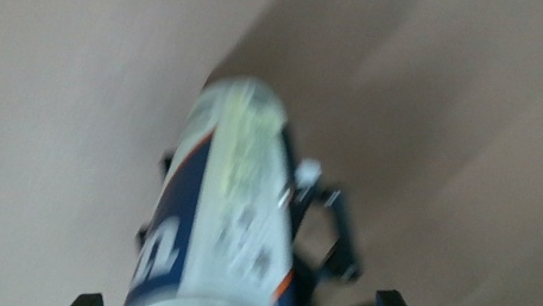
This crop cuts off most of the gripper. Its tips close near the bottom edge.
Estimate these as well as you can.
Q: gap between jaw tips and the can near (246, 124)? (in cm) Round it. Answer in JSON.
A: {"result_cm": 13}
